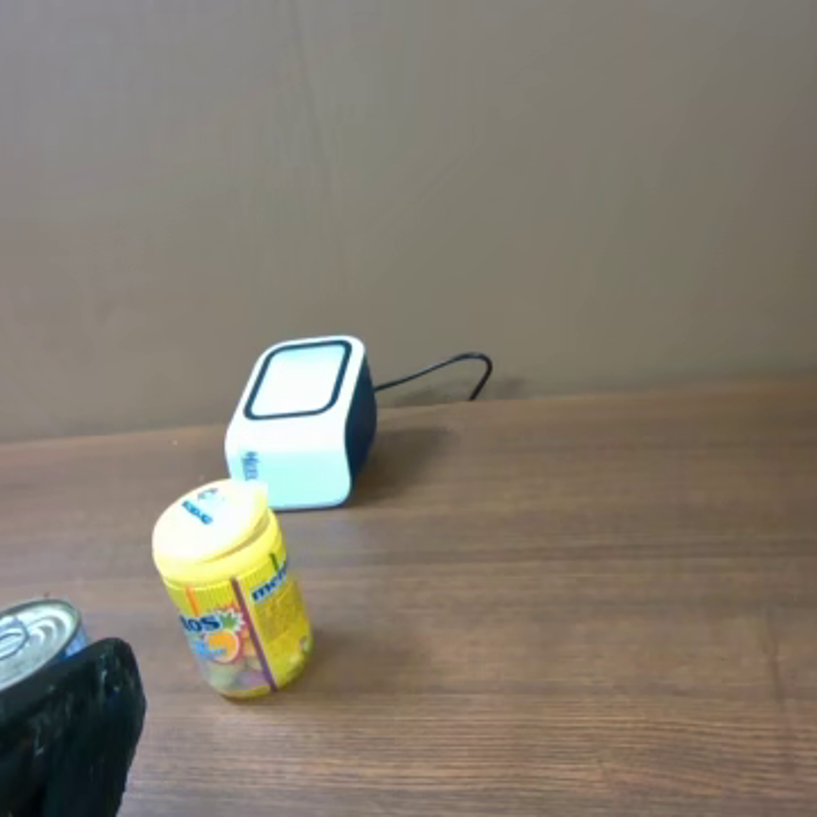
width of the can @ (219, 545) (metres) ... 0.052
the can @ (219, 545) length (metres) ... 0.102
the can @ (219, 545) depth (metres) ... 0.326
